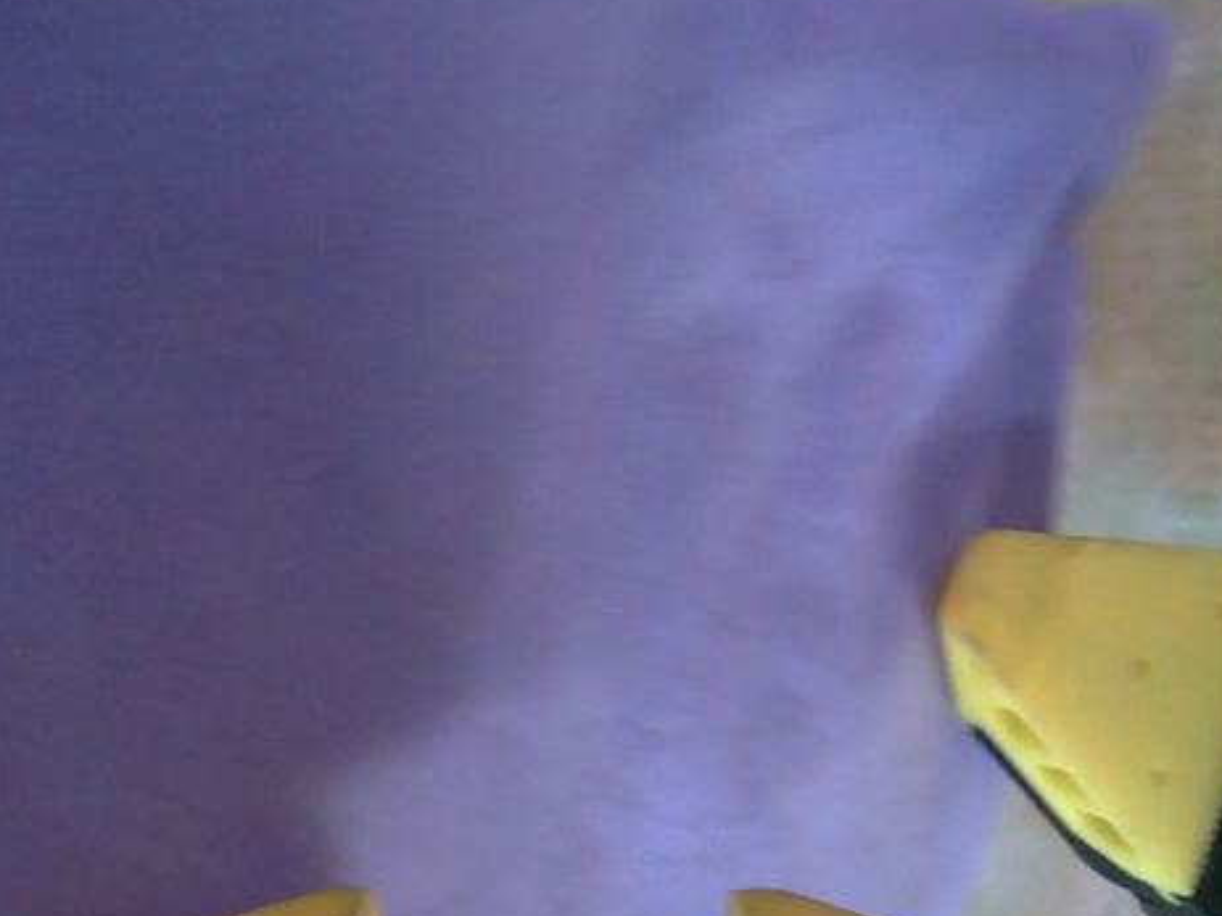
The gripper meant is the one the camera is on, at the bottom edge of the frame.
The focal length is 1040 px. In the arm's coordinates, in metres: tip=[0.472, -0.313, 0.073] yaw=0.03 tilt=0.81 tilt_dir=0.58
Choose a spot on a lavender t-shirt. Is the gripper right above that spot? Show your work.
Lavender t-shirt: pixel (354, 394)
Spot straight below the gripper: (303, 750)
Gap right in the image ≈ 0.006 m
Gap up in the image ≈ 0.044 m
Image right, in the arm's axes = (cos(yaw), sin(yaw)) = (cos(0.03), sin(0.03)) = (1.000, 0.030)
Image up, in the arm's axes = (-sin(yaw), cos(yaw)) = (-0.030, 1.000)
Move = gap right * image right + gap up * image up = 0.006 * (1.000, 0.030) + 0.044 * (-0.030, 1.000) = (0.005, 0.044) m
Goal = tip + move = (0.472, -0.313) + (0.005, 0.044) = (0.477, -0.269) m
Length of the move = sqrt(0.005^2 + 0.044^2) = 0.044 m
Lined up (within 0.02 m)? 0.044 >= 0.02, so no
